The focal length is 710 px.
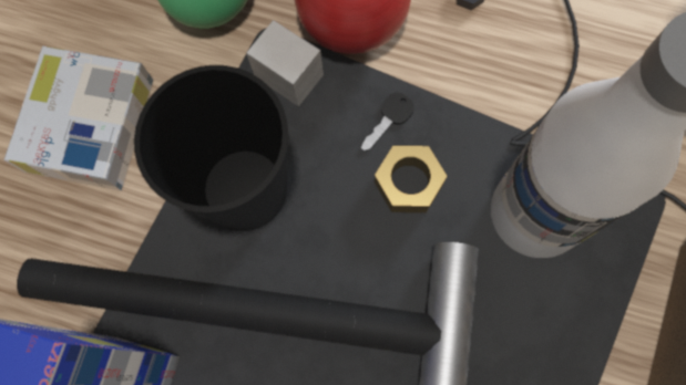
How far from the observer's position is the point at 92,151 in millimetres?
446

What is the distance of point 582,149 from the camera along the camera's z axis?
299 millimetres

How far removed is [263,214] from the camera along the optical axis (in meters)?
0.414

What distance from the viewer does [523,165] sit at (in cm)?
36.2

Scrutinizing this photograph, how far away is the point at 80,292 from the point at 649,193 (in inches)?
12.57

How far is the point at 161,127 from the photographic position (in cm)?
38.5

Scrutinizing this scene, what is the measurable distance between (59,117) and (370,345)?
0.245 meters

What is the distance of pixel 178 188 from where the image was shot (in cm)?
40.4

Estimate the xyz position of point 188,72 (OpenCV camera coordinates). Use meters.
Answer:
(-0.081, -0.063, 0.370)

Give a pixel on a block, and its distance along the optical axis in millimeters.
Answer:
(286,62), 445 millimeters

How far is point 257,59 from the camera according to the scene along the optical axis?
446mm

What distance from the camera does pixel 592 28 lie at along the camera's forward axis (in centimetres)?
48.9

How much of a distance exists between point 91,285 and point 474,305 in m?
0.234

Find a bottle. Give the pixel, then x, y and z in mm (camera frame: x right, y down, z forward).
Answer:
(618,136), at (108, -22, 280)

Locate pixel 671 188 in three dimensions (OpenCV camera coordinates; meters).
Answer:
(0.209, -0.003, 0.459)
